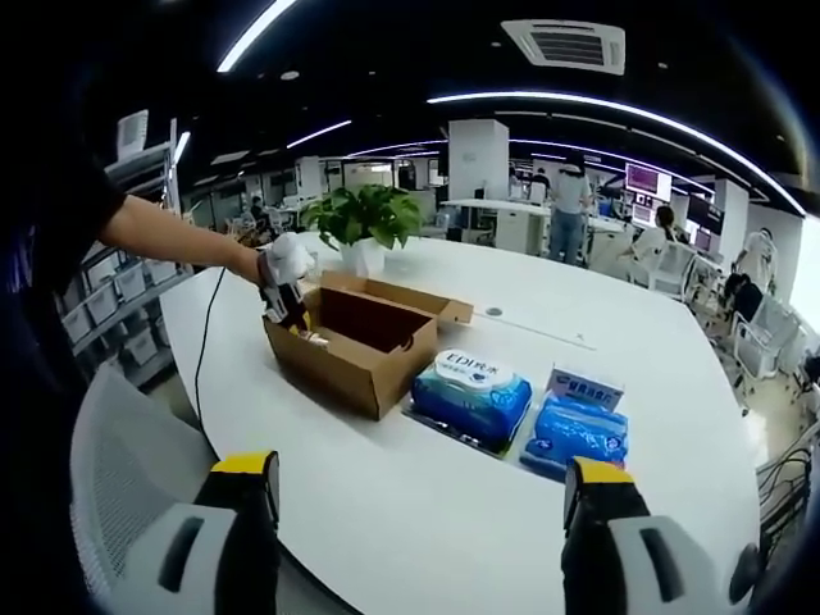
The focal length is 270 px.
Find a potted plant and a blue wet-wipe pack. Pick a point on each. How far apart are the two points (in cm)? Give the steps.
Potted plant: pixel (377, 217), depth ≈ 74.0 cm
Blue wet-wipe pack: pixel (477, 396), depth ≈ 31.3 cm
Gap across the image ≈ 46.2 cm
Depth gap = 74.0 - 31.3 = 42.7 cm
Total distance = √(gap across the image² + depth gap²) = √(46.2² + 42.7²) = 62.9 cm
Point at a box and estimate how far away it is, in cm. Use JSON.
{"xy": [379, 327], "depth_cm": 49.0}
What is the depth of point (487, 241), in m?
4.055
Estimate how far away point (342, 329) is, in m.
0.553
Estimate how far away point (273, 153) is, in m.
4.684
